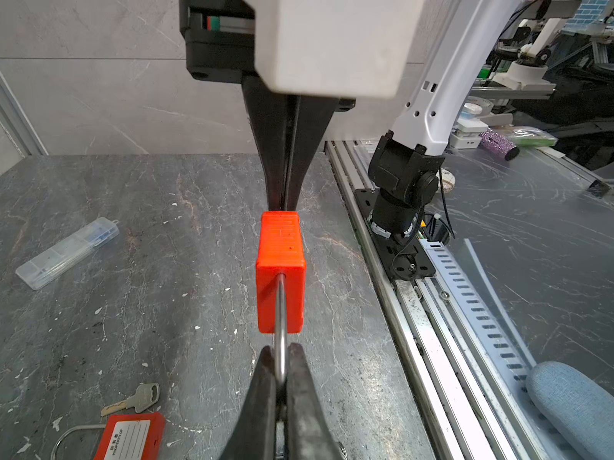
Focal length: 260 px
> The red padlock located at (279, 274) — depth, in inches? Just the number.
4.0
> Distance of the table located at (73, 318) from the lens, in inches? Just the number.
11.6
> How far away does the surface at (153, 298) sit from the point where this was shot, in inches? Just the number.
12.9
> the depth at the surface at (129, 337), in inches? Just the number.
11.4
> From where this photo was taken, how far away is the surface at (474, 395), in inches? Just the number.
11.6
